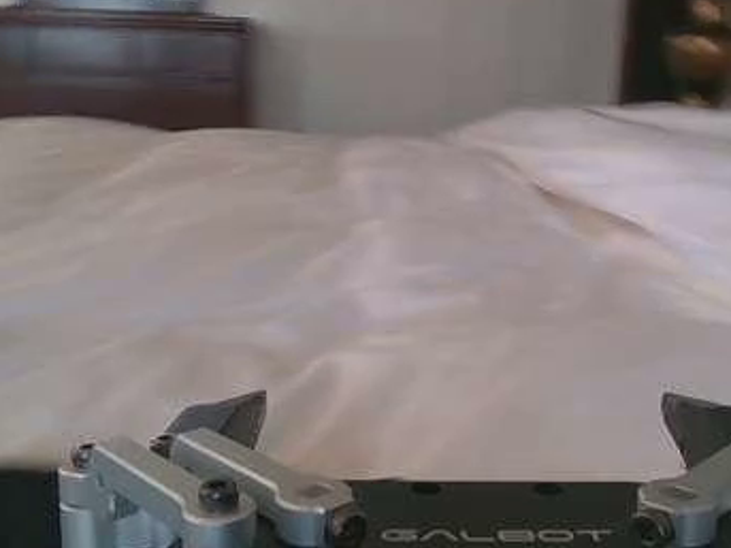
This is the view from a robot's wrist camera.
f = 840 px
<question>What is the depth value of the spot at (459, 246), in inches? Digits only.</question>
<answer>26.4</answer>
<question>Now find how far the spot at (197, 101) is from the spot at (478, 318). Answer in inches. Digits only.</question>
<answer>106.3</answer>
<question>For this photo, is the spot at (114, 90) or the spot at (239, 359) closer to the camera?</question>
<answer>spot at (239, 359)</answer>
